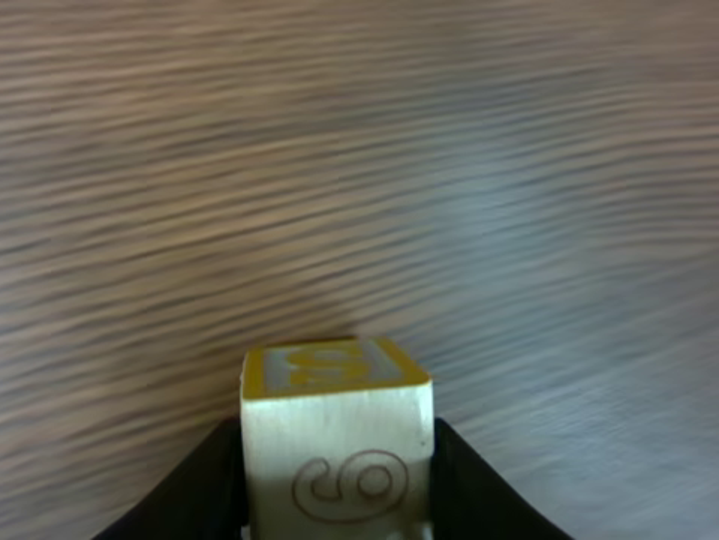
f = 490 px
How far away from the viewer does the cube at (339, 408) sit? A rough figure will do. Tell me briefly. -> Roughly 3 inches.
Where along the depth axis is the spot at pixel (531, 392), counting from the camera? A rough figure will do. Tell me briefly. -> 5 inches.
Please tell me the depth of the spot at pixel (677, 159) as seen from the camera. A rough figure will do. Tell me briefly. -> Approximately 5 inches.
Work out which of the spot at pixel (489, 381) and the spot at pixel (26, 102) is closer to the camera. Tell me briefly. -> the spot at pixel (26, 102)
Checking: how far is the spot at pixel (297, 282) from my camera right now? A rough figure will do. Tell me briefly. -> The camera is 4 inches from the spot at pixel (297, 282).
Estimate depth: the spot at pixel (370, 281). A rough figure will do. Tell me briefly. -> I'd estimate 4 inches.
